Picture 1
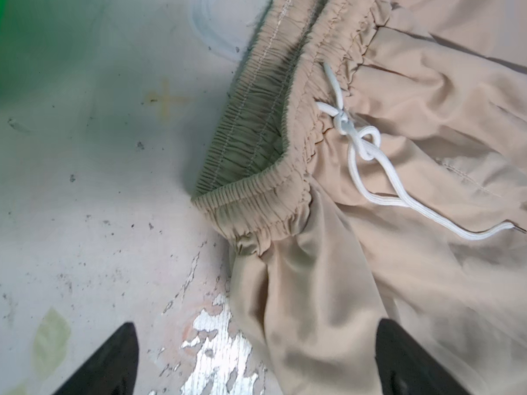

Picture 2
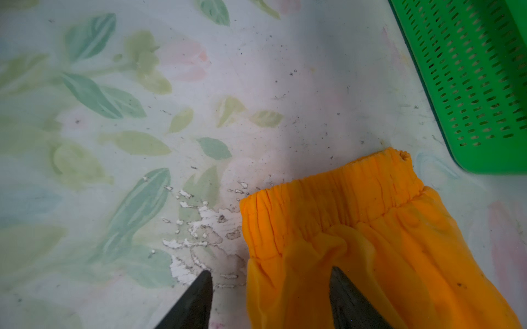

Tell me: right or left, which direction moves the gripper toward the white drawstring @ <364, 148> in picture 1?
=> Right.
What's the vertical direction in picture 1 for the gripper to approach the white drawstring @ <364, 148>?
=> Up.
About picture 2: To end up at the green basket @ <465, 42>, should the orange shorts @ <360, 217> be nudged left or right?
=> Right.
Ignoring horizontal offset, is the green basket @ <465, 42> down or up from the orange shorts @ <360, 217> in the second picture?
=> Up.
